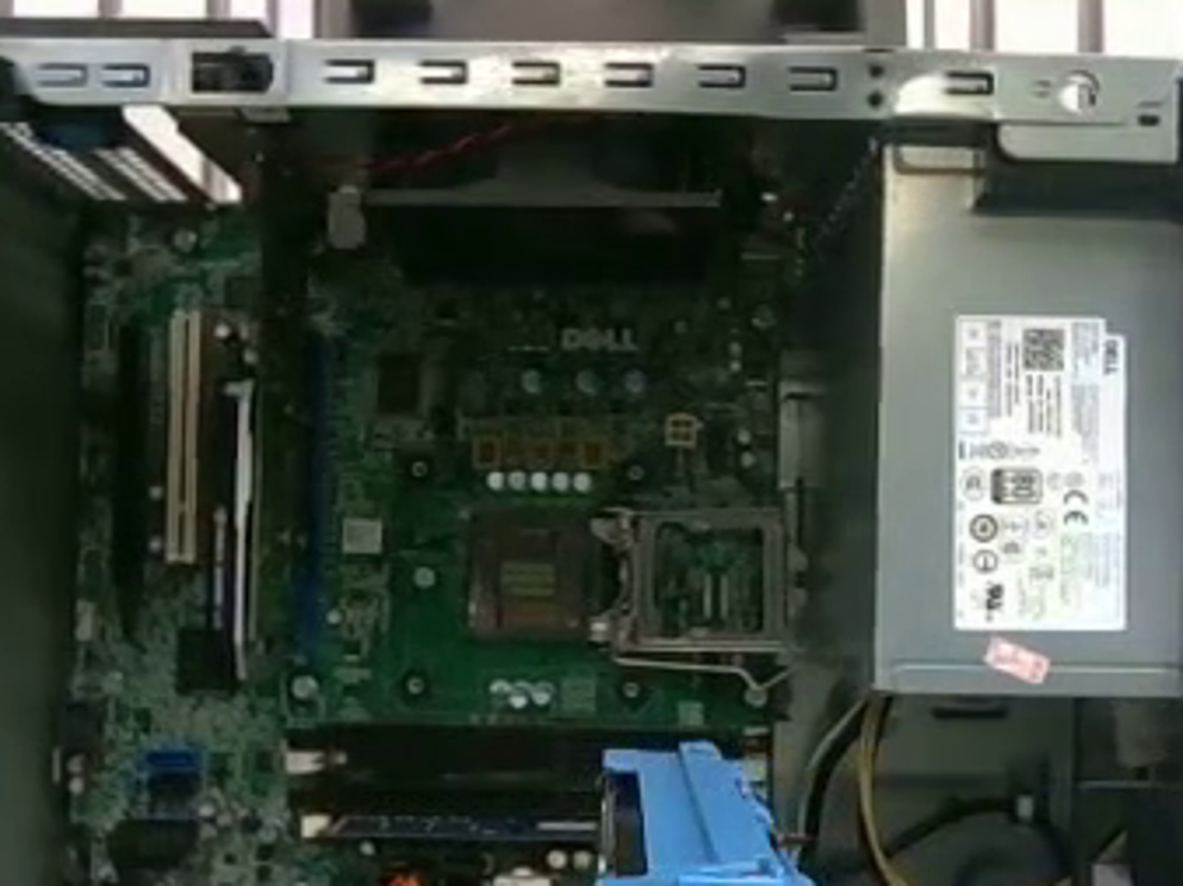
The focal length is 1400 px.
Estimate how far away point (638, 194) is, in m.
0.342
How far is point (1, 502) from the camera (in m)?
0.411
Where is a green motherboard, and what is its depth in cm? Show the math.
Location: (407, 499)
Endpoints: (78, 557), (789, 571)
Apparent size = sqrt((789 - 78)^2 + (571 - 557)^2) = 711 px
Actual size: about 24.4 cm
Distance from the camera = focal length * actual size / apparent size = 1400 * 24.4 / 711 = 48.0 cm
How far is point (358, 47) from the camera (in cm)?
32.8
